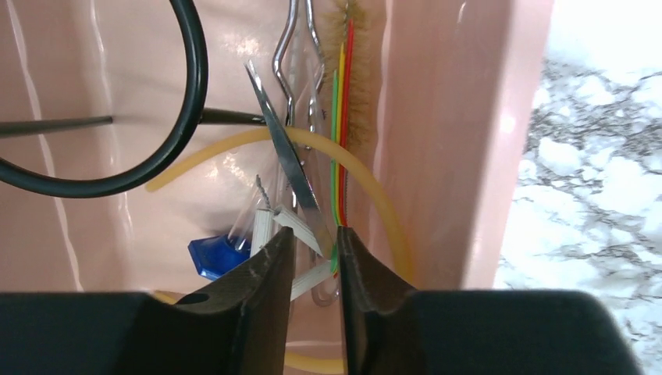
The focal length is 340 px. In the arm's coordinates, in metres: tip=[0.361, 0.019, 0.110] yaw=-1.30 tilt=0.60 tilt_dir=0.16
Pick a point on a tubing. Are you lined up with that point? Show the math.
Tubing: at (30, 181)
Spot straight below the gripper: (313, 187)
Offset right in the image ~ -0.086 m
Offset up in the image ~ 0.034 m
Image right, in the arm's axes = (cos(yaw), sin(yaw)) = (cos(-1.30), sin(-1.30)) = (0.267, -0.964)
Image up, in the arm's axes = (-sin(yaw), cos(yaw)) = (0.964, 0.267)
Move = offset right * image right + offset up * image up = -0.086 * (0.267, -0.964) + 0.034 * (0.964, 0.267) = (0.010, 0.092) m
Target = tip + move = (0.361, 0.019) + (0.010, 0.092) = (0.371, 0.111) m
Length of the move = sqrt(0.010**2 + 0.092**2) = 0.093 m
Lined up (within 0.02 m)? 0.093 >= 0.02, so no
